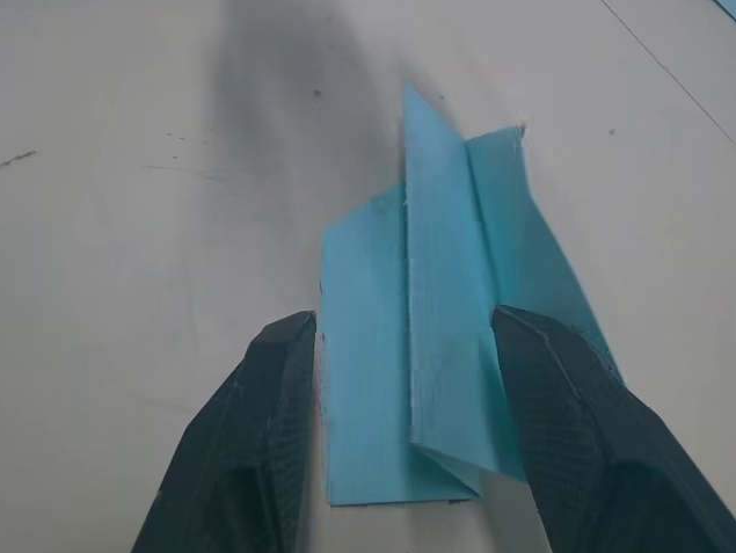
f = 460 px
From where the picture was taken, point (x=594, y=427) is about 6 centimetres away.
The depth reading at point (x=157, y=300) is 11 centimetres.
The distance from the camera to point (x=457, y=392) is 10 centimetres.
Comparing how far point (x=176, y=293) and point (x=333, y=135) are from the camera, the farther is point (x=333, y=135).
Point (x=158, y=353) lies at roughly 10 centimetres from the camera.
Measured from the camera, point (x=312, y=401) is 10 centimetres away.
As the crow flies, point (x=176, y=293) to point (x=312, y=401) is 4 centimetres.
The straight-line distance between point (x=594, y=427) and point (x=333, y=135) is 13 centimetres.
